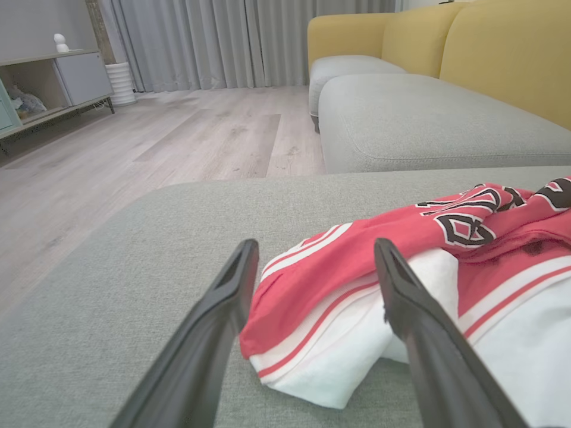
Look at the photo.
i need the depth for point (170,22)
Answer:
Approximately 10.5 feet
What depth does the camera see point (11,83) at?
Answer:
Approximately 6.8 feet
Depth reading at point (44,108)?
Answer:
Approximately 7.0 feet
